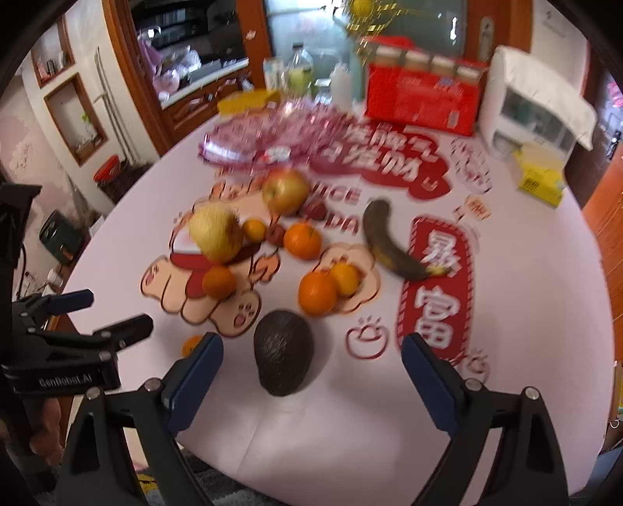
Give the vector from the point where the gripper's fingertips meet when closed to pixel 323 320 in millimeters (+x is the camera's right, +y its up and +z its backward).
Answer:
(11, -20, -124)

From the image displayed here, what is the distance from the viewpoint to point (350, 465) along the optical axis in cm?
16.9

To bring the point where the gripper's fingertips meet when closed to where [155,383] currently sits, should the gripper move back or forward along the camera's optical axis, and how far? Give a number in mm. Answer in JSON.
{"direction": "back", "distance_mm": 62}

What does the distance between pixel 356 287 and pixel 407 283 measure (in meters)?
0.068

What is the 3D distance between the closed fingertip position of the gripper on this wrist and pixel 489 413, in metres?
0.098

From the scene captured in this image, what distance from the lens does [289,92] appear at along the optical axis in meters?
0.590

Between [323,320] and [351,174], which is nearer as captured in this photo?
[323,320]

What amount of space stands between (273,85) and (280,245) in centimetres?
66.1

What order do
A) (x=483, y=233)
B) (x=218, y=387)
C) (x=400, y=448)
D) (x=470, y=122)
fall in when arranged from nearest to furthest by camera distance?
(x=400, y=448), (x=218, y=387), (x=483, y=233), (x=470, y=122)

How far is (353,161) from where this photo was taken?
0.401m

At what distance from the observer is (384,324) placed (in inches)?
9.58

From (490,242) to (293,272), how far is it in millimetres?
297

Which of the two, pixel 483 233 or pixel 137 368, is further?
pixel 483 233

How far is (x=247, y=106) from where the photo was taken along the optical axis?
1.881 feet

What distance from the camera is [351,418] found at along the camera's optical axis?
0.643 ft

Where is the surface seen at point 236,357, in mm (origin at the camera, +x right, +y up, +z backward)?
(-82, -97, -237)

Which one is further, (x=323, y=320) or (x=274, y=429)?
(x=323, y=320)

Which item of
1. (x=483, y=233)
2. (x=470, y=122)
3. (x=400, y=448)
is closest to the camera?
(x=400, y=448)

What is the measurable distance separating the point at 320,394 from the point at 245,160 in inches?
16.82

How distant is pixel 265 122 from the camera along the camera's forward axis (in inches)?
17.78

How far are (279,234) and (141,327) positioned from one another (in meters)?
0.194

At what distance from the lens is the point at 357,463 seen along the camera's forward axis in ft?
0.555

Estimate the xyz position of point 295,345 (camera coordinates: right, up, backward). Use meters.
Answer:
(-0.014, -0.066, -0.194)

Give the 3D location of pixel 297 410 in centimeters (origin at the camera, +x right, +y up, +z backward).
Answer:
(-1.5, -14.0, -20.5)

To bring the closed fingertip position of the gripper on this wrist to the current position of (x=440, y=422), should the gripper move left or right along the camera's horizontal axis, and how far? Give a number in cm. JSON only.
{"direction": "right", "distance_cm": 4.7}

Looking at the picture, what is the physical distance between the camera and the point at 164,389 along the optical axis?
6.7cm

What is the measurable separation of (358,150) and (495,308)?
0.367 metres
